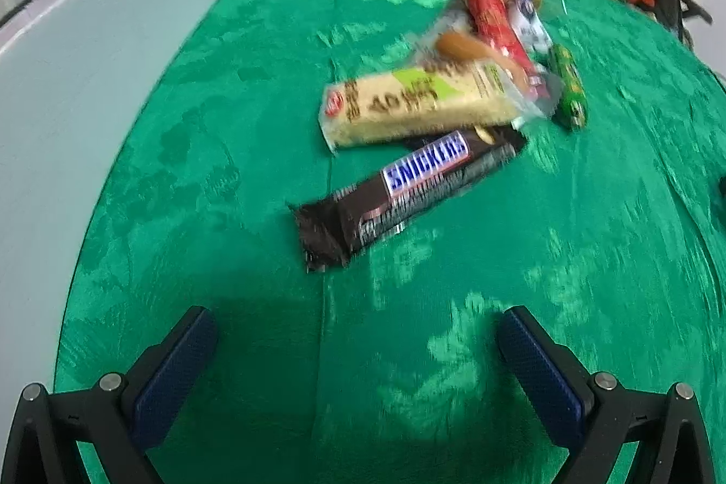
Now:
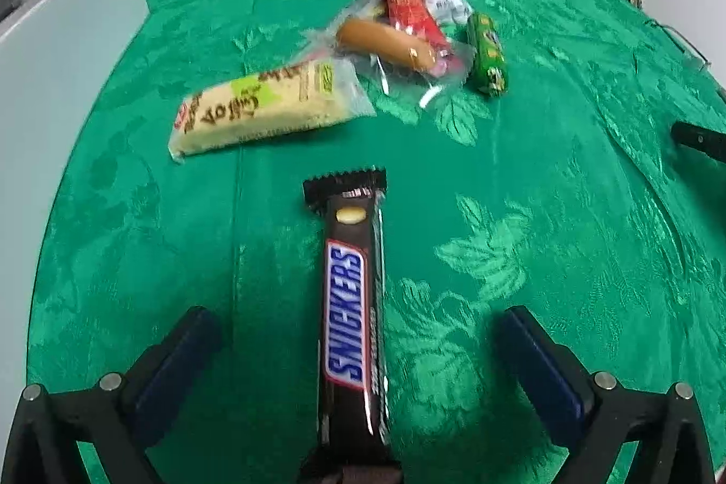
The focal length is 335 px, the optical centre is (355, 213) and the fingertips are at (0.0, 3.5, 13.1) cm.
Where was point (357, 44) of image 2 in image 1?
[458, 58]
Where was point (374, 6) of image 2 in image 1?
[465, 22]
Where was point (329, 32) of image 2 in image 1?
[427, 42]
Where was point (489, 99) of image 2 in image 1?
[570, 133]
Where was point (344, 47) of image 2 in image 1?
[442, 60]
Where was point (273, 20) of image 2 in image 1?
[357, 20]
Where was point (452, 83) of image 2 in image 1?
[541, 112]
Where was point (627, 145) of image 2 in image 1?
[683, 192]
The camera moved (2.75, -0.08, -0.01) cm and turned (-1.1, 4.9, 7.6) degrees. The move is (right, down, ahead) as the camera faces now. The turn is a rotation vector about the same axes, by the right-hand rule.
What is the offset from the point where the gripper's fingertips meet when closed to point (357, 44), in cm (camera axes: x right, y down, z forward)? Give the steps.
Match in image 1: (458, 58)
Lens distortion: too large to triangulate
Depth ≈ 16.8 cm
Right of the camera ≈ 0.1 cm
Down from the camera ≈ -9.4 cm
Offset = (right, down, depth) - fingertips = (0.1, -9.4, 16.8) - (0.0, 3.5, 13.1) = (0.1, -12.9, 3.7) cm
Between the fingers? no
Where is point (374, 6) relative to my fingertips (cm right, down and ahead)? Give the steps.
Match in image 1: (465, 22)
Lens distortion: too large to triangulate
Depth ≈ 21.8 cm
Right of the camera ≈ 1.4 cm
Down from the camera ≈ -15.7 cm
Offset = (right, down, depth) - fingertips = (1.4, -15.7, 21.8) - (0.0, 3.5, 13.1) = (1.4, -19.2, 8.7) cm
Between the fingers? no
